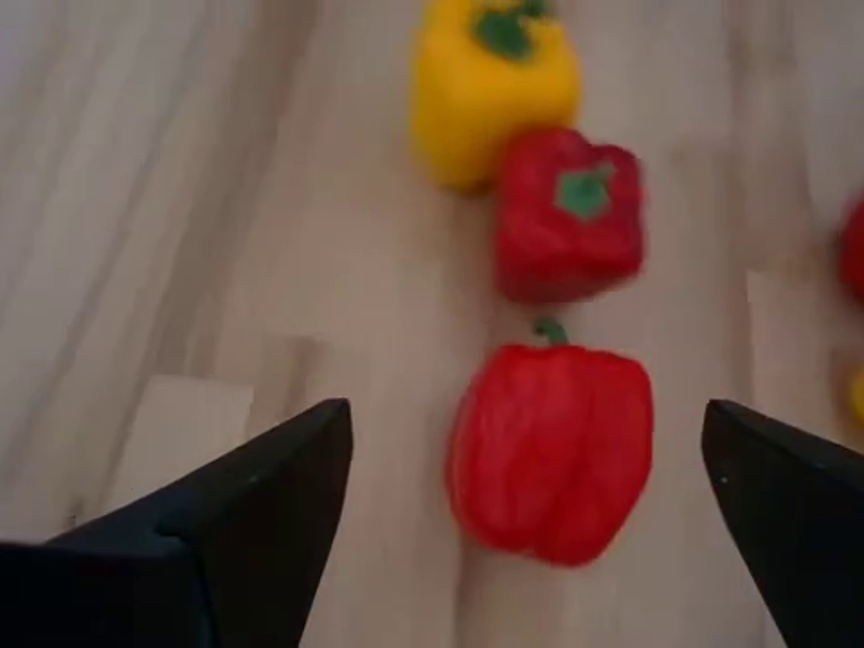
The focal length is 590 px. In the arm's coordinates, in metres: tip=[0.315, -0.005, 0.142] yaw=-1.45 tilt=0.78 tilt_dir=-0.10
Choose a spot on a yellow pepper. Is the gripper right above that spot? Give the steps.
Yellow pepper: at (497, 65)
Where the gripper would land: (455, 497)
Offset right in the picture ≈ 0.008 m
Offset up in the picture ≈ 0.158 m
Picture right, in the arm's axes = (cos(yaw), sin(yaw)) = (cos(-1.45), sin(-1.45)) = (0.121, -0.993)
Picture up, in the arm's axes = (-sin(yaw), cos(yaw)) = (0.993, 0.121)
Move = offset right · picture right + offset up · picture up = 0.008 · (0.121, -0.993) + 0.158 · (0.993, 0.121) = (0.158, 0.011) m
Goal = tip + move = (0.315, -0.005) + (0.158, 0.011) = (0.473, 0.006) m
Length of the move = √(0.158² + 0.011²) = 0.158 m
Lined up (within 0.02 m)? 0.158 ≥ 0.02, so no
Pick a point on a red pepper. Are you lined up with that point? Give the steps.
Red pepper: at (548, 465)
Where the gripper would land: (455, 497)
Offset right in the picture ≈ 0.027 m
Offset up in the picture ≈ 0.009 m
Picture right, in the arm's axes = (cos(yaw), sin(yaw)) = (cos(-1.45), sin(-1.45)) = (0.121, -0.993)
Picture up, in the arm's axes = (-sin(yaw), cos(yaw)) = (0.993, 0.121)
Move = offset right · picture right + offset up · picture up = 0.027 · (0.121, -0.993) + 0.009 · (0.993, 0.121) = (0.012, -0.026) m
Goal = tip + move = (0.315, -0.005) + (0.012, -0.026) = (0.327, -0.031) m
Length of the move = √(0.012² + (-0.026)²) = 0.029 m
Lined up (within 0.02 m)? 0.029 ≥ 0.02, so no
